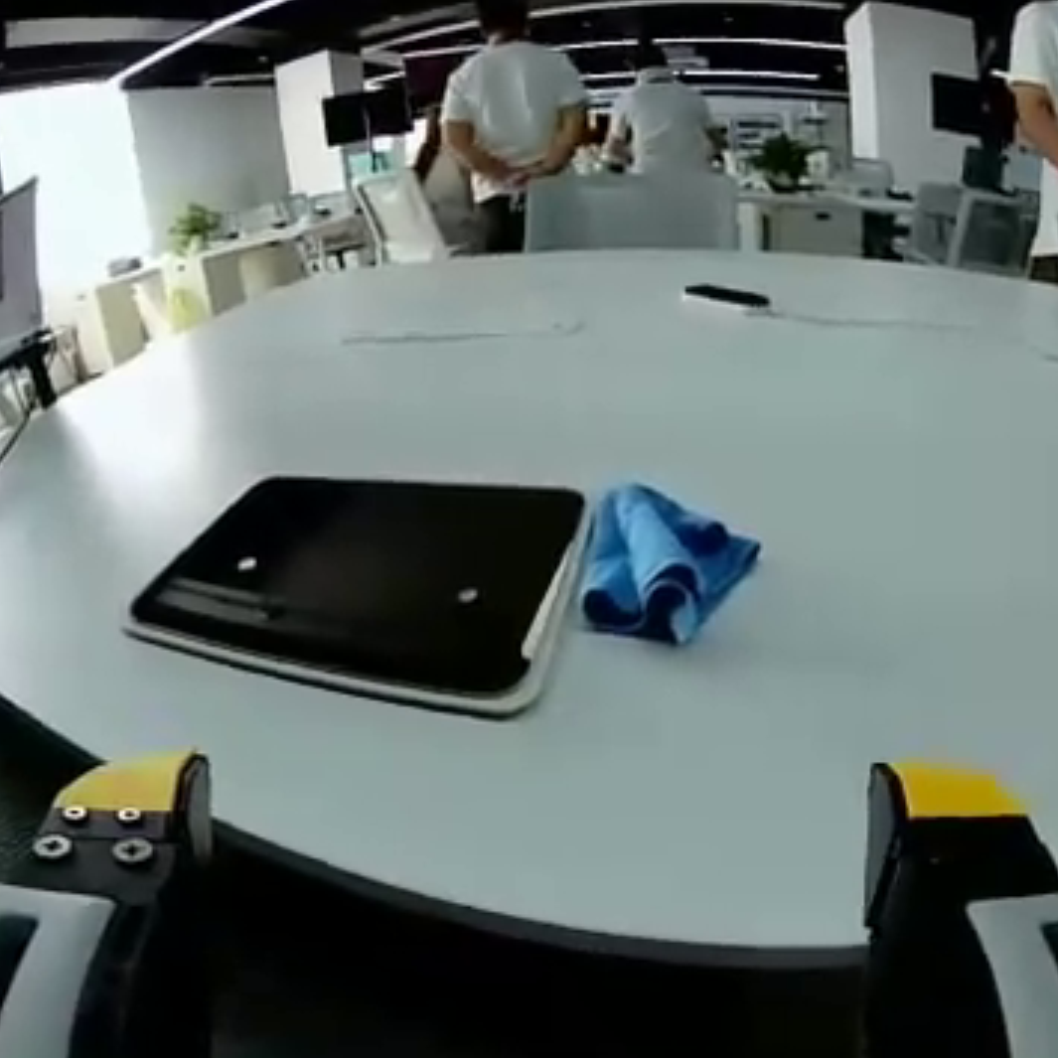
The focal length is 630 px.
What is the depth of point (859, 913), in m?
0.132
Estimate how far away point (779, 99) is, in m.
5.026
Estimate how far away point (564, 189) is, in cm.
126.9
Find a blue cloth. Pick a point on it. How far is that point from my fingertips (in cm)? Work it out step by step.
Where the fingertips would meet: at (554, 740), depth: about 12.8 cm
Blue cloth: at (669, 561), depth: about 24.0 cm
Forward = object depth - fingertip depth = 24.0 - 12.8 = 11.2 cm
Right of the fingertips: about 5.4 cm
Down from the fingertips: about -2.5 cm
Straight-line distance = sqrt(forward^2 + right^2 + down^2) = sqrt(11.2^2 + 5.4^2 + (-2.5)^2) = 12.7 cm
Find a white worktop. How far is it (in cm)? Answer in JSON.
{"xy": [1011, 567], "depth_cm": 24.8}
